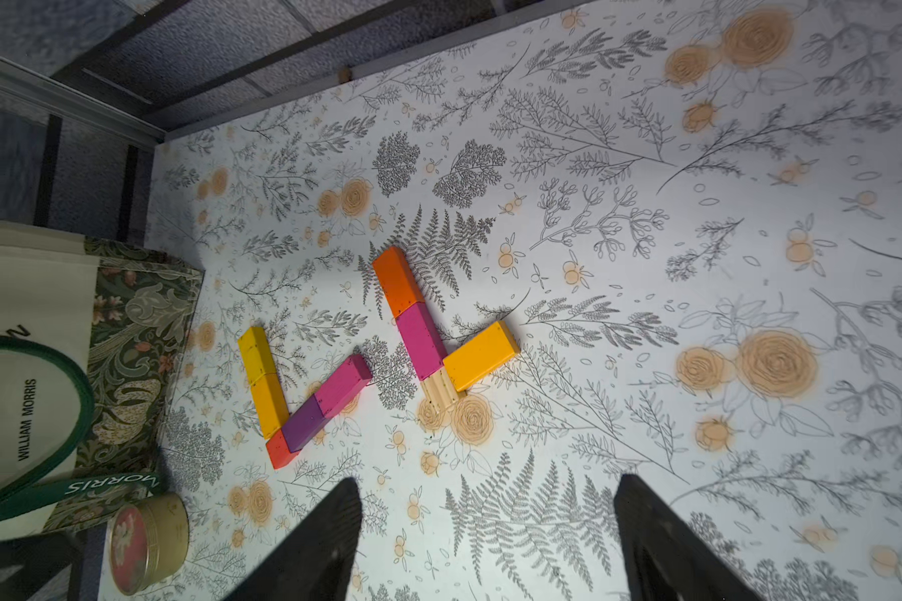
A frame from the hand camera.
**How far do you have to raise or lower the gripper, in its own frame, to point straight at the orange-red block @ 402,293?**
4.5 cm down

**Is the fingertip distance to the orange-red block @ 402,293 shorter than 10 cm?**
no

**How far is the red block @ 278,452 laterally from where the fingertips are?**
22.3 cm left

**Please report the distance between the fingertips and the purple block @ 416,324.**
approx. 22.0 cm

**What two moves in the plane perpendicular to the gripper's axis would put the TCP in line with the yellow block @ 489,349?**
0.1 cm right; 6.6 cm down

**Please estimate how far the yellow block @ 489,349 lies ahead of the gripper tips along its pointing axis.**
approx. 16.6 cm

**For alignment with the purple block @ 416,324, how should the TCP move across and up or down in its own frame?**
6.4 cm left; 6.4 cm down

